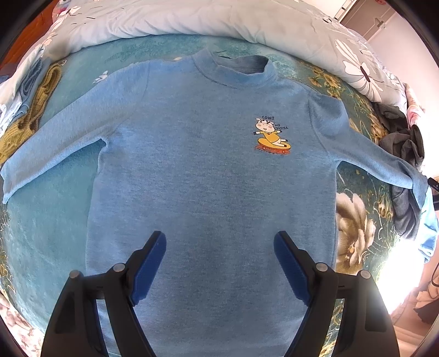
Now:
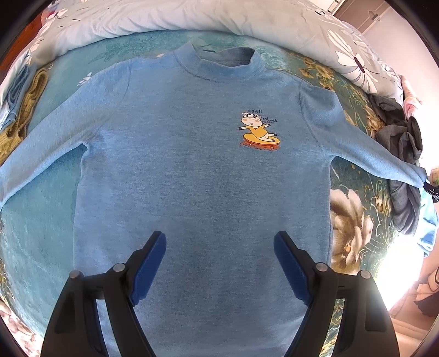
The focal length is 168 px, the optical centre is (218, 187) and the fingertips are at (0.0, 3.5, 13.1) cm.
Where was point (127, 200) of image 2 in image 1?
[146, 196]
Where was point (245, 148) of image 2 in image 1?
[259, 152]
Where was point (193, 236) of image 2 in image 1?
[209, 232]
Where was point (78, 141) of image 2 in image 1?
[97, 136]
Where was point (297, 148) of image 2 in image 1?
[305, 153]
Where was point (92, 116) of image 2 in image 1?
[110, 114]
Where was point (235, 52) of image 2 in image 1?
[250, 60]
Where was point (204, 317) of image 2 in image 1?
[216, 312]
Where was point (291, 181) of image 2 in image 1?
[300, 184]
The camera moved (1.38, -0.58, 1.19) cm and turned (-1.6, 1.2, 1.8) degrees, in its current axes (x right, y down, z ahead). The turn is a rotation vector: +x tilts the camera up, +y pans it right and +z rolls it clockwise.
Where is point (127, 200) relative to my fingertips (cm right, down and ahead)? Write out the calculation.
Match in image 1: (146, 196)
Lens distortion: too large to triangulate
Depth ≈ 15.7 cm
Right of the camera ≈ -9.5 cm
Down from the camera ≈ 1.4 cm
Offset = (right, down, depth) - fingertips = (-9.5, 1.4, 15.7) - (0.0, 3.5, 13.1) = (-9.5, -2.1, 2.6) cm
Would closing now pinch that exact spot? no
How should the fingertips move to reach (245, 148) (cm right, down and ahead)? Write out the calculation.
Match in image 1: (259, 152)
Lens distortion: small
With the camera's turn undone = (259, 152) rotated by (1.6, -1.2, -1.8) degrees = (254, 146)
Disparity in x = 254 - 245 = 9 px, too small to triangulate
Depth ≈ 18.5 cm
Right of the camera ≈ 3.1 cm
Down from the camera ≈ -4.4 cm
Offset = (right, down, depth) - fingertips = (3.1, -4.4, 18.5) - (0.0, 3.5, 13.1) = (3.1, -7.9, 5.4) cm
Would closing now pinch that exact spot? no
